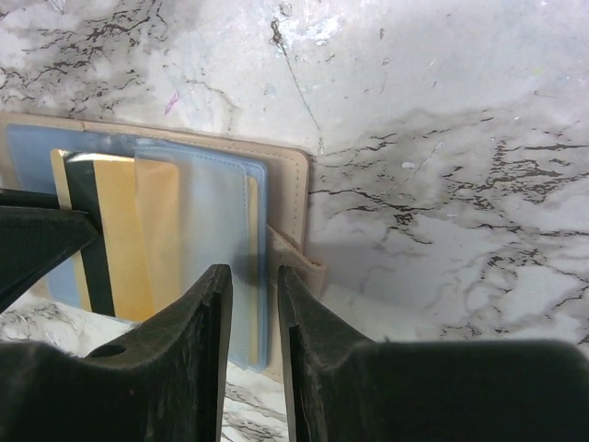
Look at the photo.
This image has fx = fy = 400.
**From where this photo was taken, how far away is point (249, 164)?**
14.4cm

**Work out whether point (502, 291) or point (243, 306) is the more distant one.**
point (243, 306)

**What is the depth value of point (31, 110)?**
18.2cm

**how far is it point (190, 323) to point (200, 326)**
0.3cm

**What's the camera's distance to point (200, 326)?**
9.0cm

